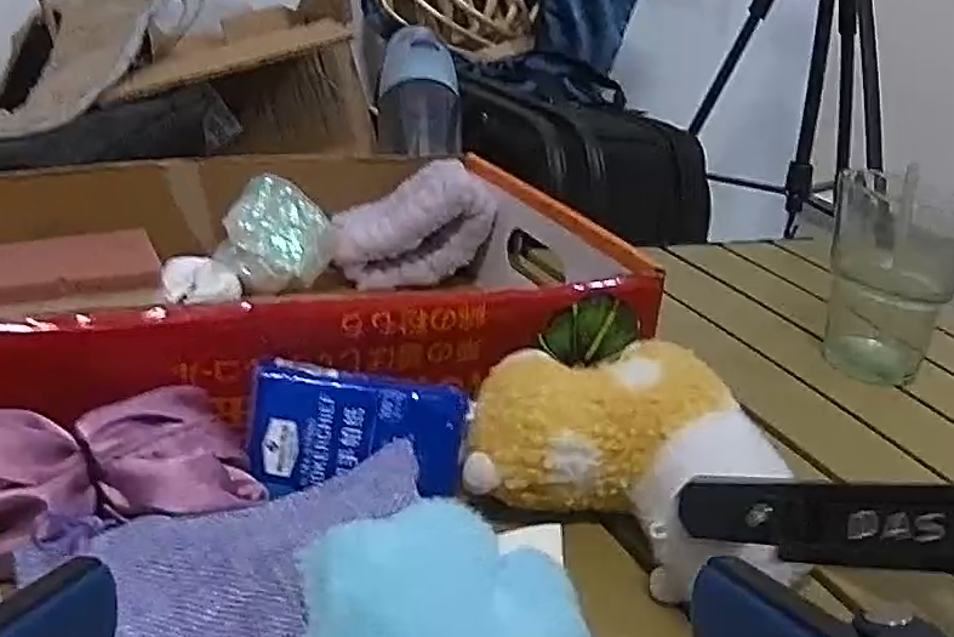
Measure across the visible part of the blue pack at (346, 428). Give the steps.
Physical size: about 7.4 cm
Edge pixels: (250, 428), (466, 428)
Size in pixels = 466 - 250 = 216 px
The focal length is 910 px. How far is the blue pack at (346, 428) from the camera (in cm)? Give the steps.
Distance from the camera = focal length * physical size / size in pixels = 910 * 7.4 / 216 = 31.2 cm
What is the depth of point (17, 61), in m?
0.765
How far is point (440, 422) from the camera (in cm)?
31.1
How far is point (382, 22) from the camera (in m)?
1.004
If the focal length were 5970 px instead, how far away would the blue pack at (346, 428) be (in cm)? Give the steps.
Distance from the camera = focal length * physical size / size in pixels = 5970 * 7.4 / 216 = 204.5 cm
